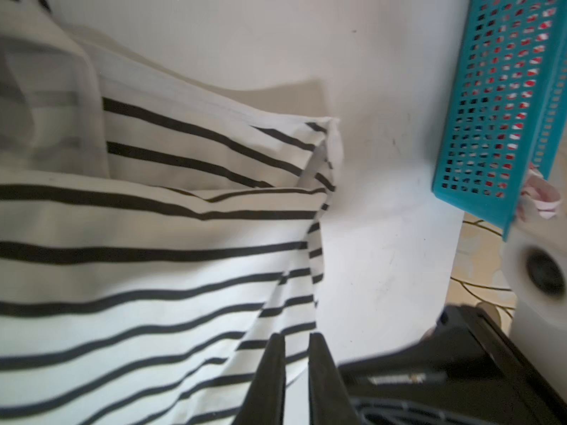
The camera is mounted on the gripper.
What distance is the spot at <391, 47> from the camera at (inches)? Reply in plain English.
From where the picture was taken, the spot at <391, 47> is about 8.9 in away.
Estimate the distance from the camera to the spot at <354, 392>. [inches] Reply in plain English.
The spot at <354, 392> is at a depth of 4.5 in.
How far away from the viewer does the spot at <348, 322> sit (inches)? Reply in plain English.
In camera coordinates, the spot at <348, 322> has a depth of 11.5 in.
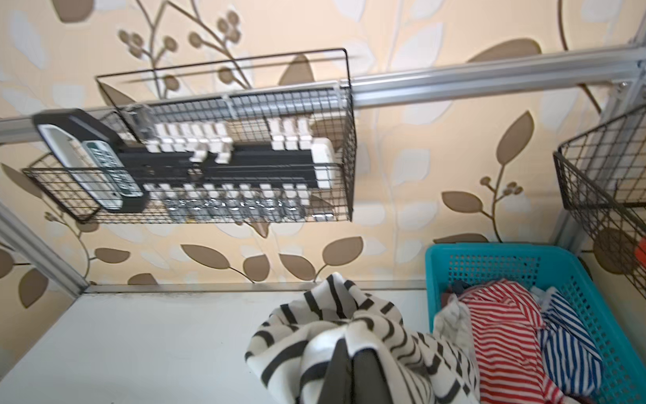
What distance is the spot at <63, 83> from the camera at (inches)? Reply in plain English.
From where the picture was taken, the spot at <63, 83> is about 18.3 in away.
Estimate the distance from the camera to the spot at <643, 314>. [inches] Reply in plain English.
The spot at <643, 314> is at a depth of 12.6 in.
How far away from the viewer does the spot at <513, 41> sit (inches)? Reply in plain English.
In camera coordinates, the spot at <513, 41> has a depth of 12.2 in.
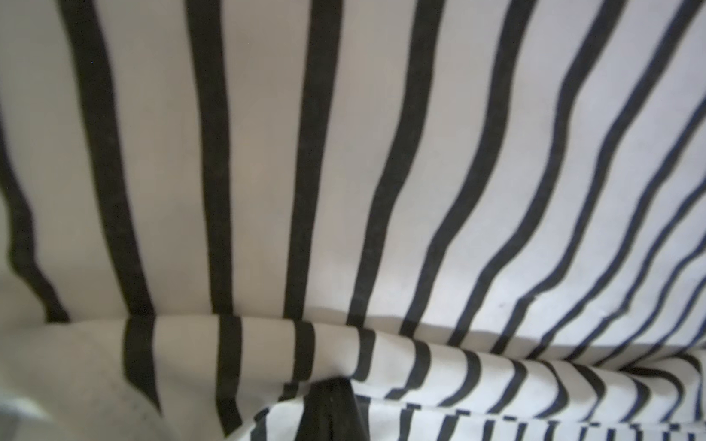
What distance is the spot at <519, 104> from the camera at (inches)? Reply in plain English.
From where the picture was taken, the spot at <519, 104> is about 3.0 in away.
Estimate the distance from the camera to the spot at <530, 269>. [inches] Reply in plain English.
The spot at <530, 269> is at a depth of 4.0 in.
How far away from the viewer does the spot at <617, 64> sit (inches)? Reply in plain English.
In camera coordinates, the spot at <617, 64> has a depth of 3.0 in.
